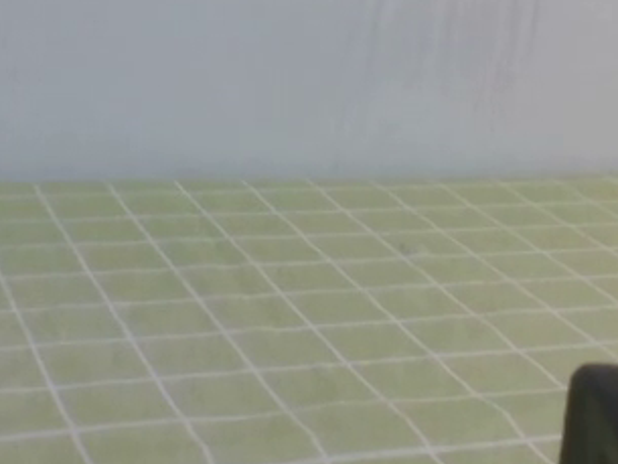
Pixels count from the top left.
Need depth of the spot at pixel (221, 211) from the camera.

0.881 metres.

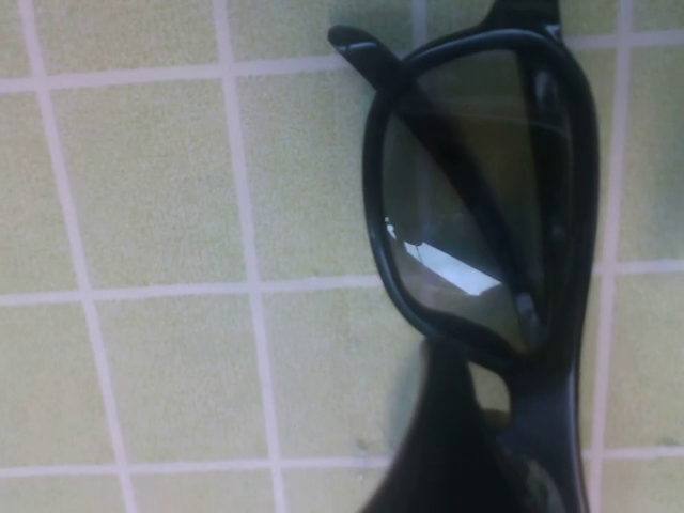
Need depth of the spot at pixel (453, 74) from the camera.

0.130 metres.

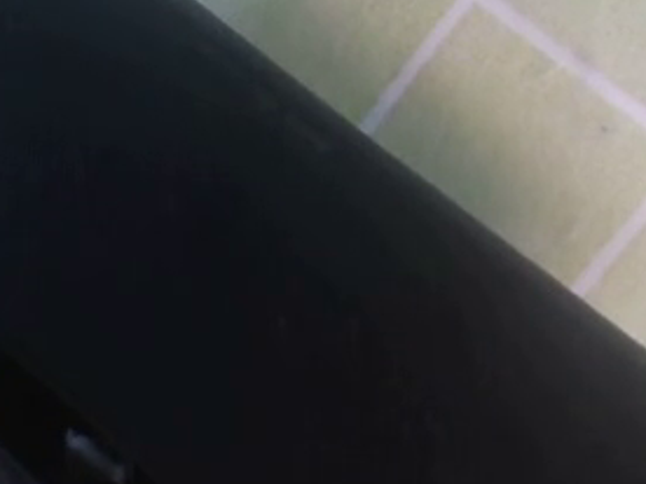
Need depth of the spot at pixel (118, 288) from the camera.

0.226 metres.

